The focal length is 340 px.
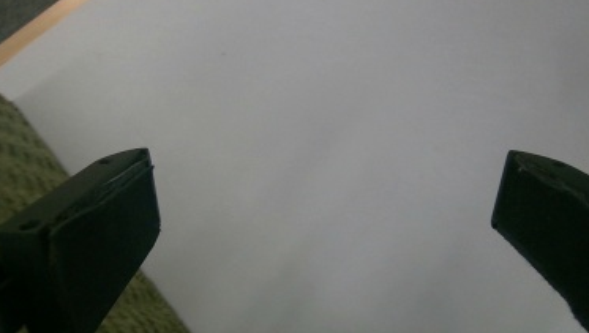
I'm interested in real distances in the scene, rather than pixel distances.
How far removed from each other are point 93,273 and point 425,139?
21.8cm

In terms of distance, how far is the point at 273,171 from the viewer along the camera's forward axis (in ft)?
0.78

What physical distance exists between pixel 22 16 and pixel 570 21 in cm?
144.4

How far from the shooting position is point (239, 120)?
9.89 inches

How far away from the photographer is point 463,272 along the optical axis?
8.23 inches

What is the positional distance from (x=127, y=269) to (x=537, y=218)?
95 millimetres

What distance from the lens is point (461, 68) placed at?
0.25 m

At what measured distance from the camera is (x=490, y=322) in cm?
19.9

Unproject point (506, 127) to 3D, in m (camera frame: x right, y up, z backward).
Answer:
(0.149, 0.028, -0.236)

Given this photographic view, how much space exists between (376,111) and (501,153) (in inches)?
3.52

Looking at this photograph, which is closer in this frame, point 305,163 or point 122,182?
point 122,182

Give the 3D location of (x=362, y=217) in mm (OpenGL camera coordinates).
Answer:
(45, -33, -224)

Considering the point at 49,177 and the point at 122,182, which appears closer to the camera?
the point at 122,182

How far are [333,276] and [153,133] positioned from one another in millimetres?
163

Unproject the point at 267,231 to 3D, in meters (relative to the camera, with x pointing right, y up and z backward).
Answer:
(-0.017, -0.042, -0.225)

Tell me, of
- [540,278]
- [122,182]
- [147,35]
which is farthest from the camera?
[147,35]

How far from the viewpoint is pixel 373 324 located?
0.668 ft

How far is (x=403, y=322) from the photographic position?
0.666 feet

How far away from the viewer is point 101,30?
0.28 meters

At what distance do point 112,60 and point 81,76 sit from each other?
0.03 meters

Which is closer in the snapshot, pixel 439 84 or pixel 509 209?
pixel 509 209

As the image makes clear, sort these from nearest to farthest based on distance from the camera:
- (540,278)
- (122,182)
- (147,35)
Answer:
(122,182), (540,278), (147,35)

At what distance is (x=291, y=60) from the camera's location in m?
0.26
